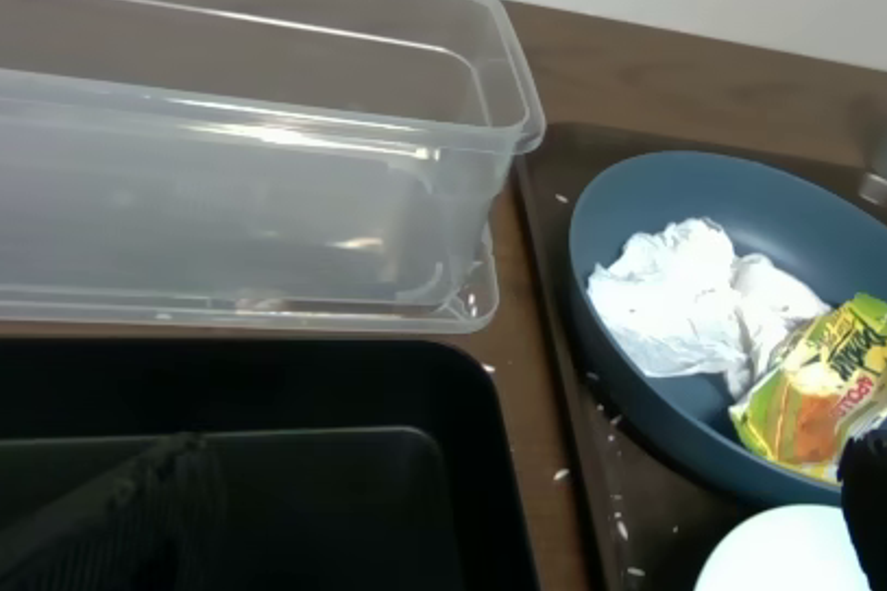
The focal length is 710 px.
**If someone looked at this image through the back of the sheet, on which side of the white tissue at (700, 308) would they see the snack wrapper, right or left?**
left

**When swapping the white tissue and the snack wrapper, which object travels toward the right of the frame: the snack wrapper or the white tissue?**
the white tissue

